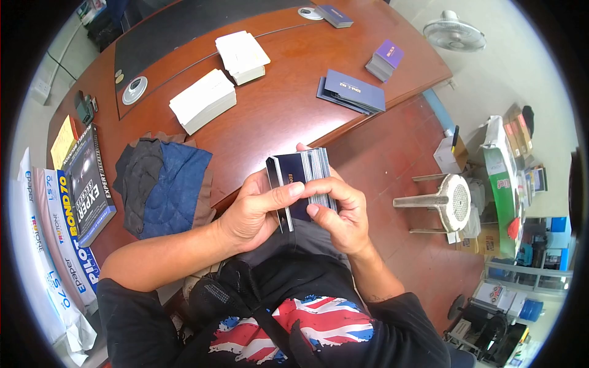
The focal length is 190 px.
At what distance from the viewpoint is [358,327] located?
19.4cm

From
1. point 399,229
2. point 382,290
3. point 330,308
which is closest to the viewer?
point 330,308

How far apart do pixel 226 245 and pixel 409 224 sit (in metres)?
1.329

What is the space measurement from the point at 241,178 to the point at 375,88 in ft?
0.941

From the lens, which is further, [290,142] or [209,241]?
[290,142]

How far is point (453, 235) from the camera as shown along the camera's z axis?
3.946 feet

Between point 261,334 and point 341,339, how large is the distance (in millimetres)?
101

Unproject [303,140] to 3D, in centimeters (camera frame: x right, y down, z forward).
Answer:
(0.9, -8.1, 28.1)

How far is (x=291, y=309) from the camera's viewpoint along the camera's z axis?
23.4 centimetres

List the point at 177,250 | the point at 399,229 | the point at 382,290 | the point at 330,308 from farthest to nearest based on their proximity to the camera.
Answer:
the point at 399,229
the point at 382,290
the point at 330,308
the point at 177,250

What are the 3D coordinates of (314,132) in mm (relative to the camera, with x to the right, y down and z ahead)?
(26, -95, 285)

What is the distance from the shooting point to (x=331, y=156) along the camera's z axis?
1118 mm

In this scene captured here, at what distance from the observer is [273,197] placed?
0.195 metres

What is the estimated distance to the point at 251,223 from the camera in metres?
0.194

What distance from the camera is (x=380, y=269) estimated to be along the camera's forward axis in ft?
0.914

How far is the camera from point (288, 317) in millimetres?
223

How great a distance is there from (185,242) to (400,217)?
1312 mm

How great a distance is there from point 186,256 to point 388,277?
1.067 ft

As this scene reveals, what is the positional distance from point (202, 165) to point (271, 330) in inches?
9.74

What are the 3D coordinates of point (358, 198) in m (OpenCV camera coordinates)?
(0.074, 0.006, 0.221)

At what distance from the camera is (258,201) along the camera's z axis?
0.191 m

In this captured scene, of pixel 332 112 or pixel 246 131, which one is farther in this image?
pixel 332 112

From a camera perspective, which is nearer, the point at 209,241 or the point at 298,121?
the point at 209,241
